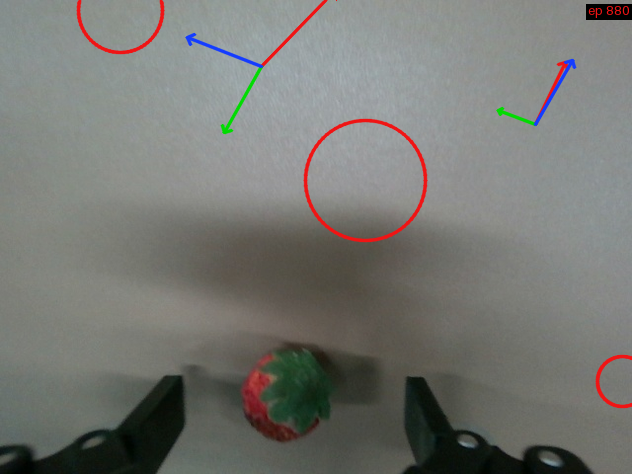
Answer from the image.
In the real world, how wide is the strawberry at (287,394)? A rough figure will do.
33 millimetres
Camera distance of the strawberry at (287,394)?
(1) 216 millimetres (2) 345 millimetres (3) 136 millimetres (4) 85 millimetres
(3) 136 millimetres
